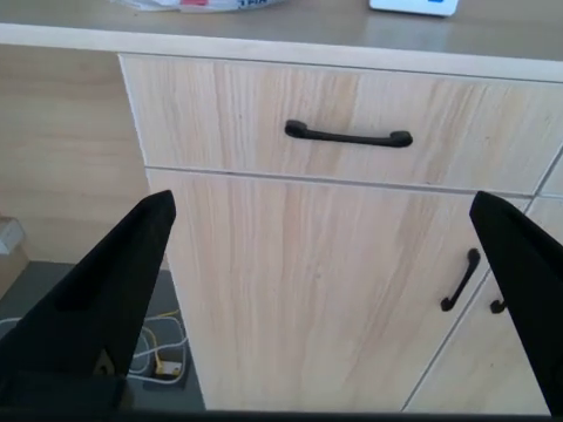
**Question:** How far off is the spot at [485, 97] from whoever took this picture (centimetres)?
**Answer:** 36.0

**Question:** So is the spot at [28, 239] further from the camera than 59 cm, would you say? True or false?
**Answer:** True.

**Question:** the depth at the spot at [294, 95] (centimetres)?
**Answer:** 37.7

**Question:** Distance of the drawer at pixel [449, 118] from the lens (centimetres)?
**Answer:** 37.7

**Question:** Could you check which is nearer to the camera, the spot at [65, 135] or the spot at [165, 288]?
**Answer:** spot at [65, 135]

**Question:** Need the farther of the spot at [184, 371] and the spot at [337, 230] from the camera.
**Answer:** spot at [184, 371]

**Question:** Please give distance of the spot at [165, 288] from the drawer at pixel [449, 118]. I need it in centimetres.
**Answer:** 108.4

